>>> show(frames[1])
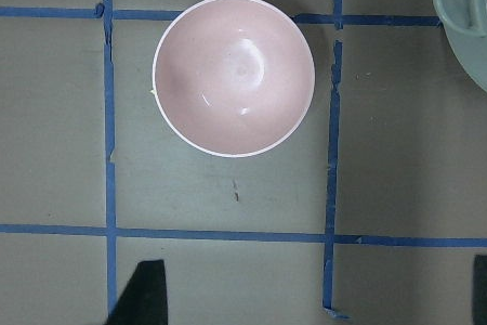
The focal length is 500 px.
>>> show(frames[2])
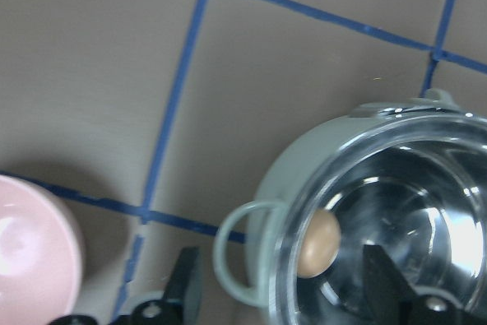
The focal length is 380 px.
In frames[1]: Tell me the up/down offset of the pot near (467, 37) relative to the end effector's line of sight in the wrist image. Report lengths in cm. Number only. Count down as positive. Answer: -7.5
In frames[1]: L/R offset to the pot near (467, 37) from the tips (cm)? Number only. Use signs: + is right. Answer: 15.2
